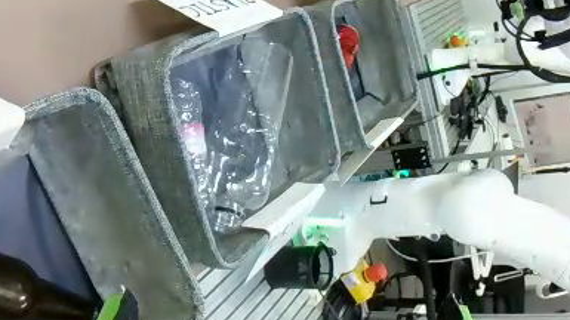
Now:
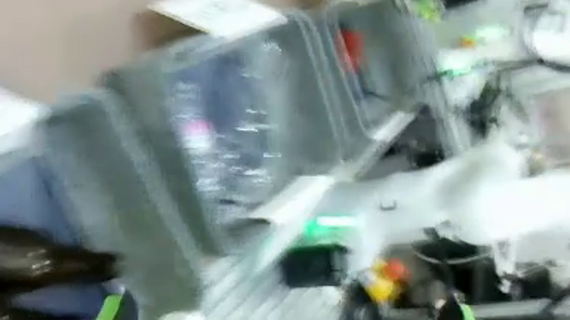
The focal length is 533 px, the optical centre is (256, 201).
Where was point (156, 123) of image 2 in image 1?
[152, 124]
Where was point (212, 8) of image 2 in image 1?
[215, 1]
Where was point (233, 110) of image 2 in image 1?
[232, 112]
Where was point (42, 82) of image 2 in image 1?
[29, 76]
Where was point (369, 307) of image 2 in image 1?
[349, 308]
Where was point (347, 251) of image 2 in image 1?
[332, 252]
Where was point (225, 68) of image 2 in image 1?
[226, 67]
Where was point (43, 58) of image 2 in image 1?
[36, 48]
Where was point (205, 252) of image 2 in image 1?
[198, 263]
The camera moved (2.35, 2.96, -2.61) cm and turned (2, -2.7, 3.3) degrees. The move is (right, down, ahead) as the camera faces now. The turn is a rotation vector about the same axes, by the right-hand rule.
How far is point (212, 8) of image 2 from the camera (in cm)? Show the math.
In image 1: (215, 1)
Lens distortion: too large to triangulate
Depth by eye ≈ 62.1 cm
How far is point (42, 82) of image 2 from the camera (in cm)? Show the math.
In image 1: (29, 76)
Lens distortion: too large to triangulate
Depth by eye ≈ 50.0 cm
